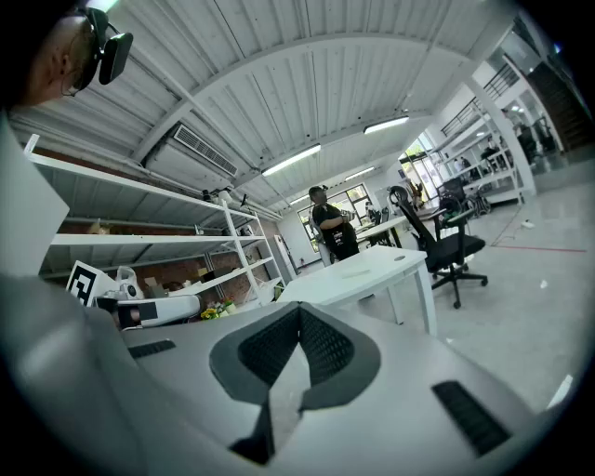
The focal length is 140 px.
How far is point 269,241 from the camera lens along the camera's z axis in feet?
11.645

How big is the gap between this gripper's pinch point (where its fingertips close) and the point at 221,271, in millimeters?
1430

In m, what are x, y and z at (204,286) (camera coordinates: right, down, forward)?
(-0.748, 0.411, 0.950)

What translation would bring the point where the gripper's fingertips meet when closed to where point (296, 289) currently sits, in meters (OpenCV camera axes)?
(-0.010, 0.313, 0.793)

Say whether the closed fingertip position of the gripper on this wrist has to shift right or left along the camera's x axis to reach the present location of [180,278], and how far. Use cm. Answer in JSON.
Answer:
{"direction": "left", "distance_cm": 141.4}

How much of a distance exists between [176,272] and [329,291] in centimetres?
174.8

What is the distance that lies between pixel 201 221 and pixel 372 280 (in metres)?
2.139

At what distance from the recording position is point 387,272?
0.535 m

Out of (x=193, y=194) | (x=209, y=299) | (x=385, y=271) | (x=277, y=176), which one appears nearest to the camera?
(x=385, y=271)

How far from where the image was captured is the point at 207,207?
1.504 m

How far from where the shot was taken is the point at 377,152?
3.904 meters

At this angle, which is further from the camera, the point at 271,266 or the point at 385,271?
the point at 271,266

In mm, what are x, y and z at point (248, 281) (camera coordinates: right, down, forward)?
(-1020, 946, 2691)

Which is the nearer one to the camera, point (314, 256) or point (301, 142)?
point (301, 142)

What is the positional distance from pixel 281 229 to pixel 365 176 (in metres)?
4.226

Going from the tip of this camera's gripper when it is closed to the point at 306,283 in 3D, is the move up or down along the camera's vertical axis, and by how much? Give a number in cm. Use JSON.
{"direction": "down", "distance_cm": 28.7}

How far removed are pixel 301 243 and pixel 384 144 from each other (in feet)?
15.222

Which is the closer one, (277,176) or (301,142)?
(301,142)

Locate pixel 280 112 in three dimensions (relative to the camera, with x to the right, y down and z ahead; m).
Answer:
(-0.276, -1.832, 1.704)

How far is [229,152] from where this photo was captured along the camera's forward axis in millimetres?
2093

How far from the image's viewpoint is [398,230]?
13.404 ft

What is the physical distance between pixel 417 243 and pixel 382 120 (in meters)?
3.017

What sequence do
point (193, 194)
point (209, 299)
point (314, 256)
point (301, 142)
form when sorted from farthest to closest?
point (314, 256), point (301, 142), point (193, 194), point (209, 299)

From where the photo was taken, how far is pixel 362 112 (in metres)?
2.110

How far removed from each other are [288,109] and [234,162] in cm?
136.8

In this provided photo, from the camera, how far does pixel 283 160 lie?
2356 mm

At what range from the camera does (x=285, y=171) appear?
341.8 centimetres
